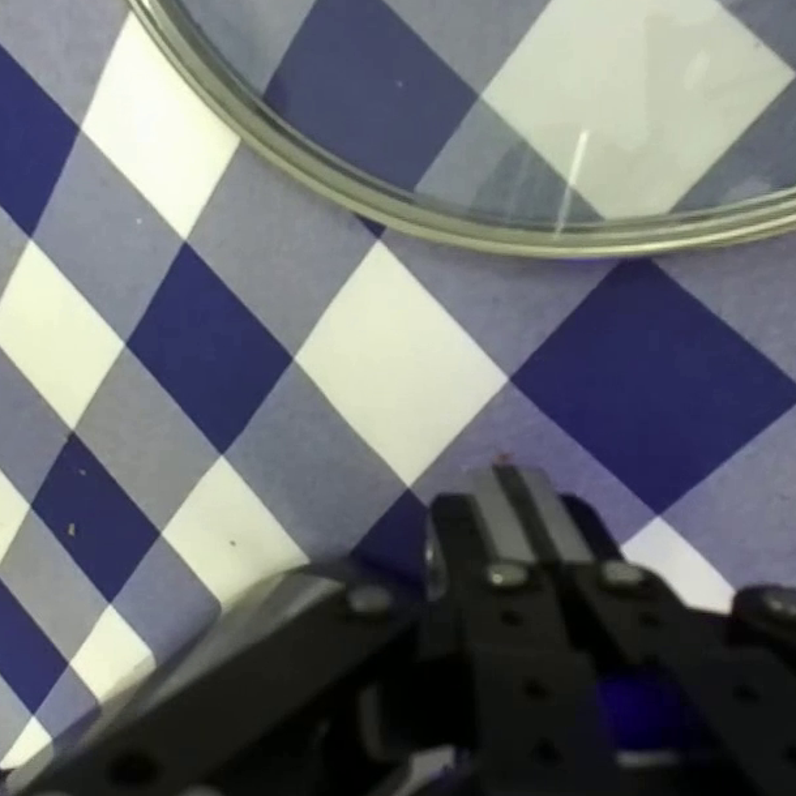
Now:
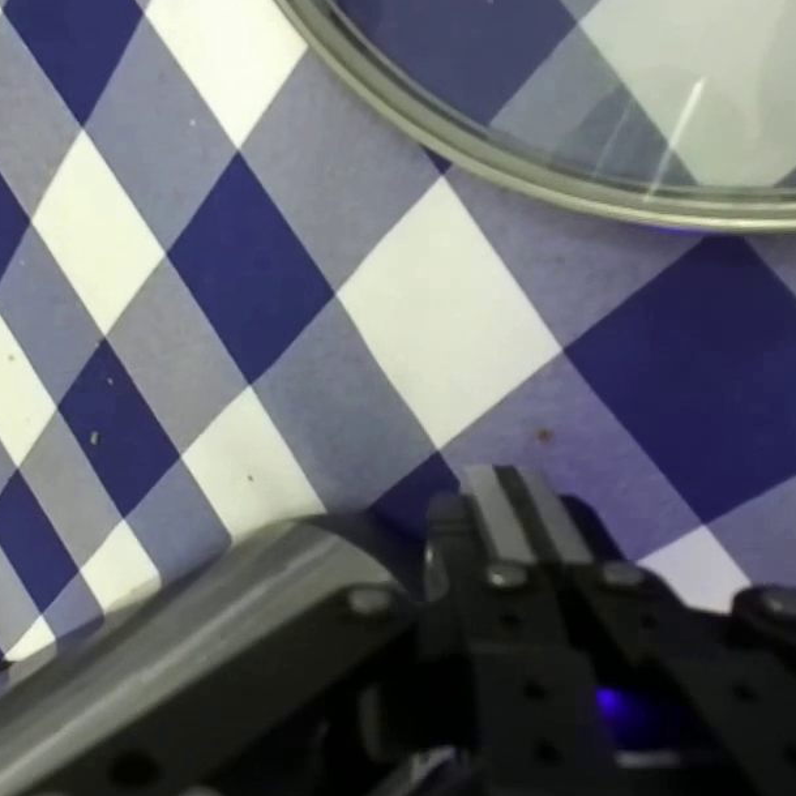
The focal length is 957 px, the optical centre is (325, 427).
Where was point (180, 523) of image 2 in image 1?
[168, 599]
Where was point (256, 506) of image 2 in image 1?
[242, 570]
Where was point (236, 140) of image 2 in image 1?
[182, 231]
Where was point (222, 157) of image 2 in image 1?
[170, 248]
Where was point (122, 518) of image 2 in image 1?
[108, 604]
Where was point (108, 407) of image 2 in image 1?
[83, 498]
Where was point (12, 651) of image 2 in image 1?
[6, 759]
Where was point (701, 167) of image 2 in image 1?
[603, 204]
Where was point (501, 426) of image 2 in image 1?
[464, 456]
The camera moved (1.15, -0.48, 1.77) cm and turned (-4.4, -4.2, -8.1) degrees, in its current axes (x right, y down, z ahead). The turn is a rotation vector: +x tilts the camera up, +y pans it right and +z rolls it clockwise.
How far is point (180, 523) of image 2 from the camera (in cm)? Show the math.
Match in image 1: (168, 599)
Lens distortion: small
Corrected for the turn = (168, 599) rotated by (4.4, 4.2, 8.1) degrees = (223, 505)
Shift in x = 223 - 180 = 43 px
Pixels from centre = 223 - 325 = -102 px
Depth = (focal length * move right - pixels from centre * move ahead) / shift = (957 * 1.15 - (-102) * 1.77) / 43 = (1100.55 - (-180.54)) / 43 = 1281.09 / 43 = 29.8 cm
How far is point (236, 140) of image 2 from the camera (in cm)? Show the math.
Match in image 1: (182, 231)
Lens distortion: small
Corrected for the turn = (182, 231) rotated by (4.4, 4.2, 8.1) degrees = (285, 141)
Shift in x = 285 - 236 = 49 px
Pixels from centre = 285 - 325 = -40 px
Depth = (focal length * move right - pixels from centre * move ahead) / shift = (957 * 1.15 - (-40) * 1.77) / 49 = (1100.55 - (-70.8)) / 49 = 1171.35 / 49 = 23.9 cm
